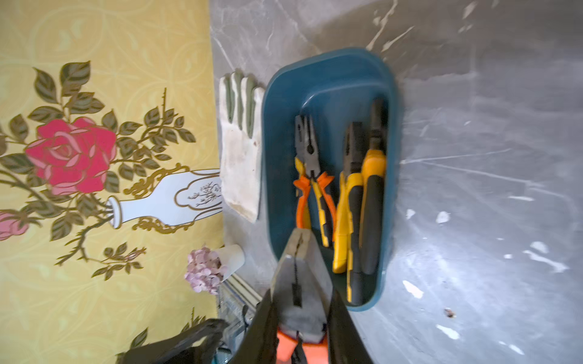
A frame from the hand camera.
Compared with the point at column 443, row 85, the teal storage box at column 331, row 82 is farther from the lens by 5.5 centimetres.
Compared with the point at column 401, row 292, the point at column 128, row 88 is farther from the lens by 14.8 centimetres.
Compared with the point at column 471, row 97, the point at column 417, row 227 is farther from the lens by 4.4 centimetres.
Along the optical axis, the point at column 168, row 261 is offset behind the point at column 412, row 292 by 27.4 centimetres.
The distance of the point at column 128, row 88 from the point at column 443, row 85 is about 51.1 centimetres.
The point at column 401, row 292 and the teal storage box at column 331, row 82 are 24.9 centimetres apart.
